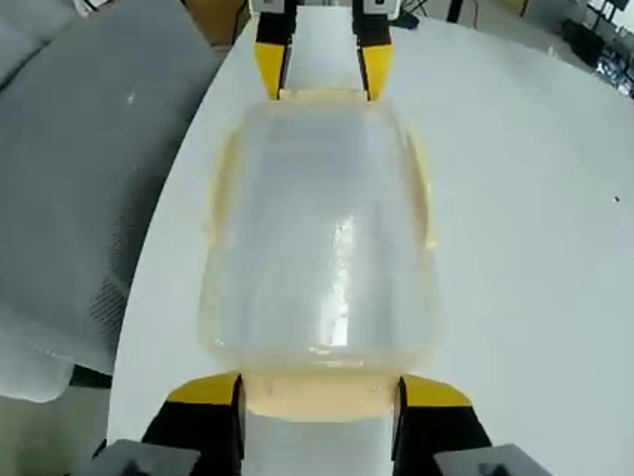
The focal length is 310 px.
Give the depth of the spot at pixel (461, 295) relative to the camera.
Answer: Estimated at 232 millimeters.
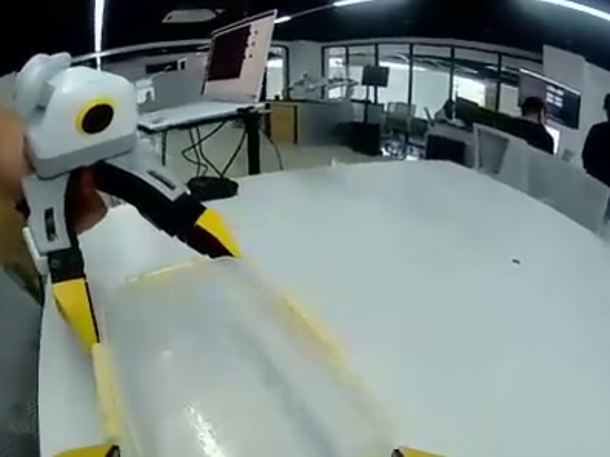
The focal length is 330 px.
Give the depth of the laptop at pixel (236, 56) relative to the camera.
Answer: Estimated at 738 millimeters.
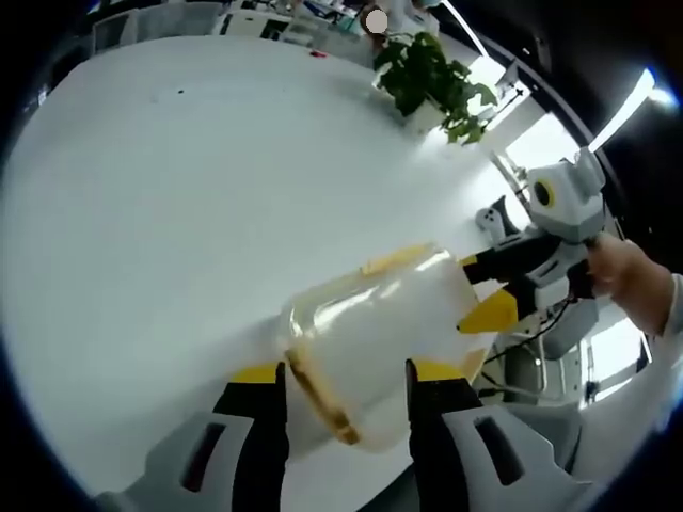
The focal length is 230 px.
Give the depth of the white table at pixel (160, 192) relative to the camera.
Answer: Estimated at 156 millimeters.
